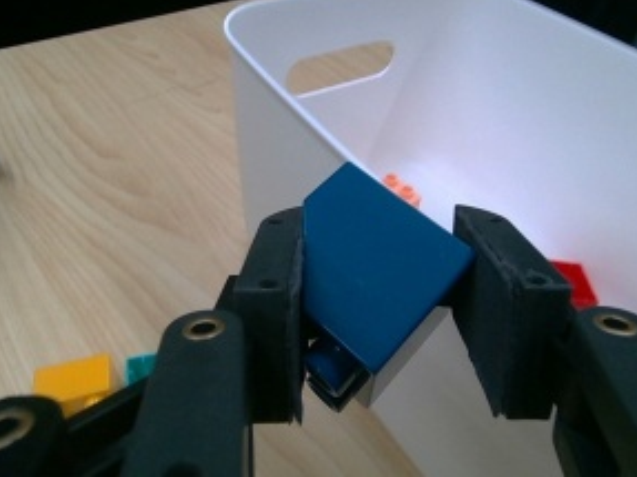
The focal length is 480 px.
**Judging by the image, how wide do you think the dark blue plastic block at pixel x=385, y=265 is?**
1.2 inches

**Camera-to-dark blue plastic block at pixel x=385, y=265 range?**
3.5 inches

